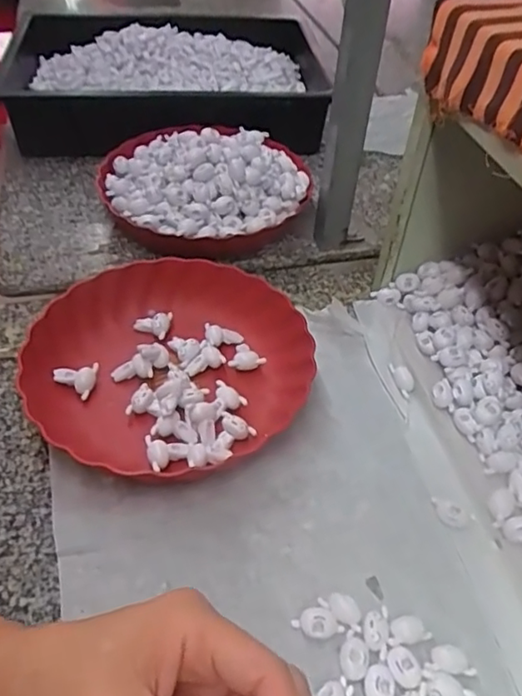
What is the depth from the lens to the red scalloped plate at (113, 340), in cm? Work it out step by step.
Opposite edges: (17, 368), (316, 368)
True size parallel to the image plane: about 26.9 cm
Apparent size = 316 - 17 = 299 px
Focal length: about 580 px
Depth = focal length * true size / apparent size = 580 * 26.9 / 299 = 52.2 cm
